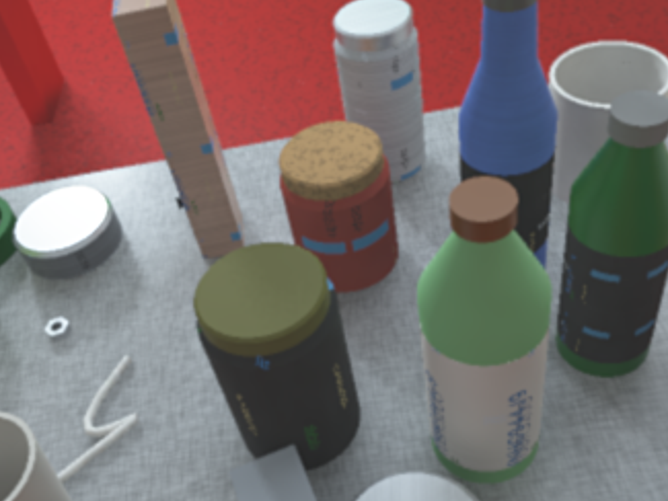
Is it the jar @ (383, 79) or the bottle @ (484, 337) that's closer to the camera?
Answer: the bottle
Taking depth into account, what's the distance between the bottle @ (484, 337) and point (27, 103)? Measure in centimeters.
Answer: 182.8 cm
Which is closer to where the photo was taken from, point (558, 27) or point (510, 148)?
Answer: point (510, 148)
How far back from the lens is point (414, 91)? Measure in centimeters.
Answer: 61.8 cm
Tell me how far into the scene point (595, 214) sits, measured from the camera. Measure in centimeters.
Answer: 42.0 cm
